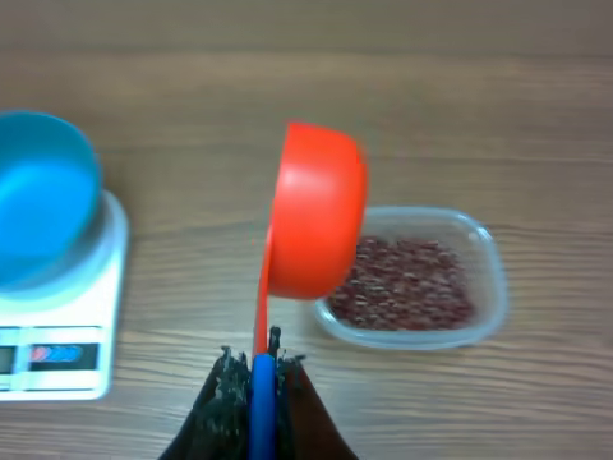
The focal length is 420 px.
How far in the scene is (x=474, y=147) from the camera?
0.50 meters

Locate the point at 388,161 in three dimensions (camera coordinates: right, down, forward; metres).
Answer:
(0.093, -0.079, 0.485)

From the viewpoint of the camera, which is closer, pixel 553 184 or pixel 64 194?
pixel 64 194

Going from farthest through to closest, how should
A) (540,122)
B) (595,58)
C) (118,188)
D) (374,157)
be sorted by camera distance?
1. (595,58)
2. (540,122)
3. (374,157)
4. (118,188)

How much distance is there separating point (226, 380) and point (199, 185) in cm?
40.0

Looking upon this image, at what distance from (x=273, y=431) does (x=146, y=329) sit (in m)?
0.35

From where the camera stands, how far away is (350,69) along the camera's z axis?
0.54 m

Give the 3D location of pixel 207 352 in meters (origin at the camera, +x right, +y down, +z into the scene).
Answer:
(-0.093, 0.114, 0.381)

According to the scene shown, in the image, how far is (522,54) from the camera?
574 millimetres

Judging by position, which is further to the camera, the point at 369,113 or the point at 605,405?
the point at 369,113

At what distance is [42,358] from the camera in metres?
0.35

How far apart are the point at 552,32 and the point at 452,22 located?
0.428 ft

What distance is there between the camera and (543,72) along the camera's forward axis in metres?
0.56

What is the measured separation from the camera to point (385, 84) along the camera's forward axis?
53.4 cm

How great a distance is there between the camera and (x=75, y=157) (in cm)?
37.4

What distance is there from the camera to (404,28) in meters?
0.53

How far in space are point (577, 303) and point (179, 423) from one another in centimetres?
39.7
